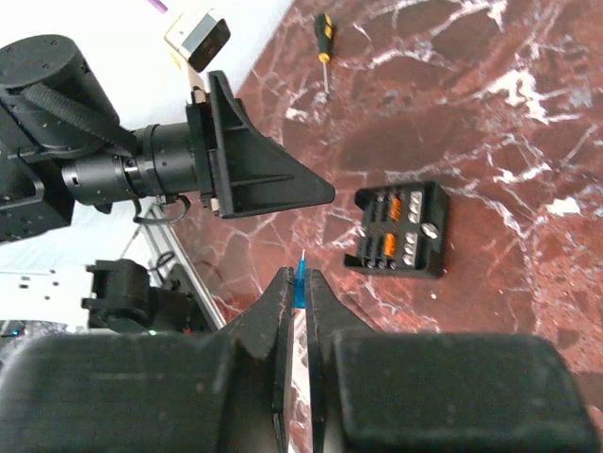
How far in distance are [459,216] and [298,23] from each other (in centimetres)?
47.5

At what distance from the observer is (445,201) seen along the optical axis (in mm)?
337

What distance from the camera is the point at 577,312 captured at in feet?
0.836

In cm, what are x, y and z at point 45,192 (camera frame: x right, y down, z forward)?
(-19.1, -2.8, 27.1)

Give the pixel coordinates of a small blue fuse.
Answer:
(299, 274)

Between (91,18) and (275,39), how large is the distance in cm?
29.4

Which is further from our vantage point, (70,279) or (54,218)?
(70,279)

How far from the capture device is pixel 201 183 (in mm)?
274

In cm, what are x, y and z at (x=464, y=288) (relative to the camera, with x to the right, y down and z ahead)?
(13.5, 4.9, 31.0)

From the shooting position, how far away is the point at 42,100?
0.728 feet

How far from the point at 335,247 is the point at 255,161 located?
0.178 meters

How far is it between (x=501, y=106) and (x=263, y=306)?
13.27 inches

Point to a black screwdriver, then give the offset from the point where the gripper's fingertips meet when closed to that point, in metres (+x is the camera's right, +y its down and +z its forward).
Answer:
(324, 38), offset (0.035, -0.294, 0.382)

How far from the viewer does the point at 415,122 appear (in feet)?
1.309

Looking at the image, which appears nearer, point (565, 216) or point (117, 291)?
point (565, 216)

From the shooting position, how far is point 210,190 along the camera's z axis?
0.899ft

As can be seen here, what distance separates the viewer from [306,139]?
0.512 m

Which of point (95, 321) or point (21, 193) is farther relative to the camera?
point (95, 321)

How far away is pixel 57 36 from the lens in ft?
0.799
